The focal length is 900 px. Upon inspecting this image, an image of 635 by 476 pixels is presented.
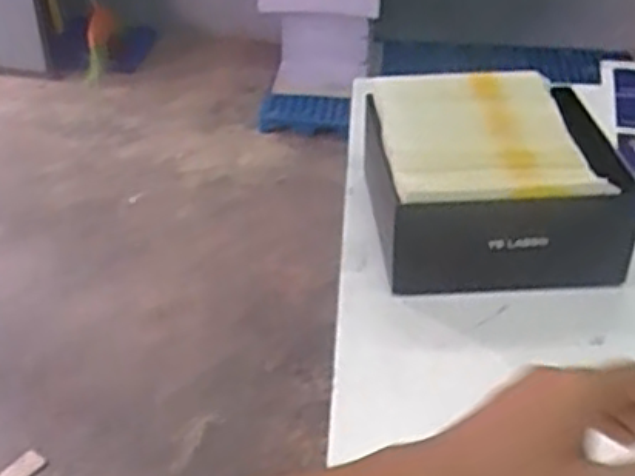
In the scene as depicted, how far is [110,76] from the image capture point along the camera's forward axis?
8.680 feet

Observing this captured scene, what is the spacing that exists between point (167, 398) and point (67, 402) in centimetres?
19.2

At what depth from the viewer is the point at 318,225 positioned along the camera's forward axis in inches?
81.63

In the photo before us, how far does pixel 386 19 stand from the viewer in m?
2.547

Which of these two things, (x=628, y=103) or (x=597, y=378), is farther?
(x=628, y=103)

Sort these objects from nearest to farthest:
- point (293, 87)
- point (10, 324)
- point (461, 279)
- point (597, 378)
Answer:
1. point (597, 378)
2. point (461, 279)
3. point (10, 324)
4. point (293, 87)

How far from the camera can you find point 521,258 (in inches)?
33.17

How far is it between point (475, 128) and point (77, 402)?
112.8 cm

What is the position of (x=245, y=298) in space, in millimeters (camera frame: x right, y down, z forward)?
(-154, 129, 1940)

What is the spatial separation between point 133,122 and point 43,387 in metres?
0.970

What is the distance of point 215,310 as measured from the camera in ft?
6.351

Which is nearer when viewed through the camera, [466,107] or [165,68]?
[466,107]

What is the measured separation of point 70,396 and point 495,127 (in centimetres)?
114.9

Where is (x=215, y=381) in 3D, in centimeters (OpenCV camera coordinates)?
(-20.0, 28.0, 176.6)

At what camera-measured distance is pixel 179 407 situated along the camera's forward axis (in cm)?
173.0

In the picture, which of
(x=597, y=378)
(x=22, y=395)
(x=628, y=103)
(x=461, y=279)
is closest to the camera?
(x=597, y=378)

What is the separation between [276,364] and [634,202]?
3.504 ft

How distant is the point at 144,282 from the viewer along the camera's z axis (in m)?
2.035

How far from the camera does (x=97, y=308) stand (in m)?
1.958

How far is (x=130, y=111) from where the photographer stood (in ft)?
8.290

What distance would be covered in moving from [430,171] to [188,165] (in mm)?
1598

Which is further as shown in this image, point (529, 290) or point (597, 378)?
point (529, 290)

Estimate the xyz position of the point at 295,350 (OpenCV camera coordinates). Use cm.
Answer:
(-4.5, 22.4, 179.9)
